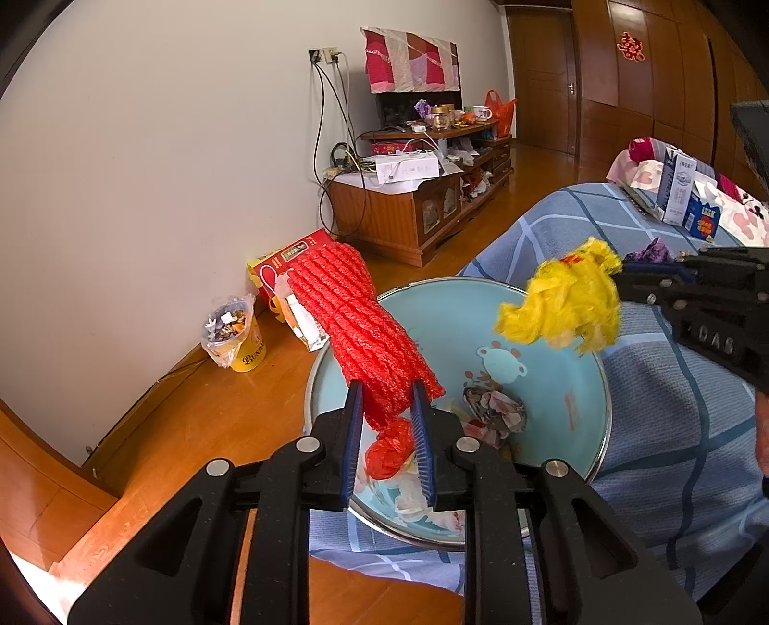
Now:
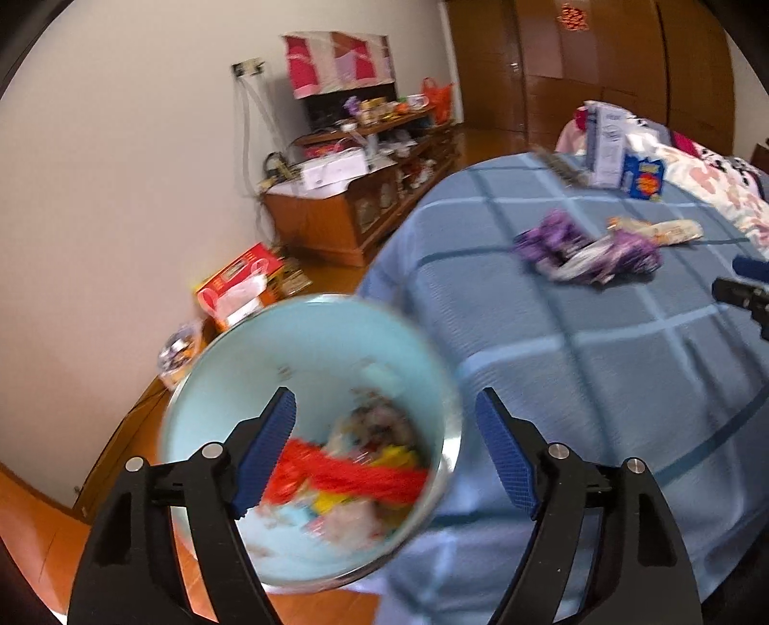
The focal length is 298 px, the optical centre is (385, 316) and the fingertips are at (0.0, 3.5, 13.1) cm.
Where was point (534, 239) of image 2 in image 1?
[643, 260]
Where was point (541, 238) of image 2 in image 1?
[649, 260]
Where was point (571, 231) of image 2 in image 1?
[666, 258]
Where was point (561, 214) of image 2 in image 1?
[662, 243]
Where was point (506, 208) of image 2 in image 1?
[604, 230]
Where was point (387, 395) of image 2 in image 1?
[501, 381]
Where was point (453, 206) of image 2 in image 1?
[568, 222]
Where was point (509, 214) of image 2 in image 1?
[608, 235]
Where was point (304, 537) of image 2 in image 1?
[400, 514]
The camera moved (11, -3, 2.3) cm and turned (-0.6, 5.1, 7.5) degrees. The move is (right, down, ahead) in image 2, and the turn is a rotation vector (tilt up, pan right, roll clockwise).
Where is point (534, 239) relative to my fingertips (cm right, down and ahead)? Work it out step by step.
In image 1: (643, 260)
Lens distortion: too large to triangulate
Depth ~ 22.0 cm
Right of the camera ~ 12.4 cm
Down from the camera ~ -6.4 cm
Offset = (right, down, depth) - fingertips = (12.4, -6.4, 22.0) - (0.0, 3.5, 13.1) = (12.4, -9.9, 8.9) cm
Between the fingers? no
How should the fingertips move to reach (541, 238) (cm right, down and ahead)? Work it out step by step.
In image 1: (649, 260)
Lens distortion: too large to triangulate
Depth ~ 21.1 cm
Right of the camera ~ 12.7 cm
Down from the camera ~ -6.3 cm
Offset = (right, down, depth) - fingertips = (12.7, -6.3, 21.1) - (0.0, 3.5, 13.1) = (12.7, -9.8, 8.0) cm
Between the fingers? no
